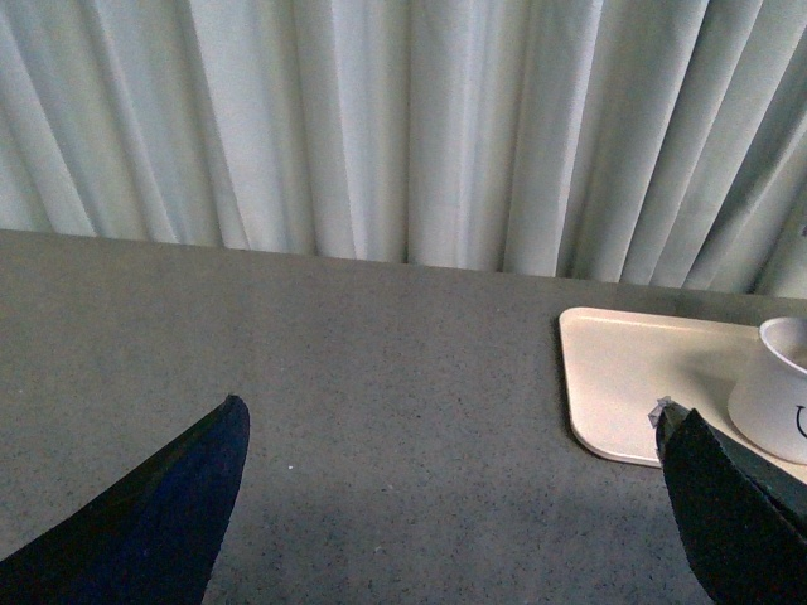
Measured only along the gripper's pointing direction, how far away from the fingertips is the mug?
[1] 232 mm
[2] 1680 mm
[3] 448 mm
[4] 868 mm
[1]
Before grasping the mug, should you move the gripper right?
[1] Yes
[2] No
[1]
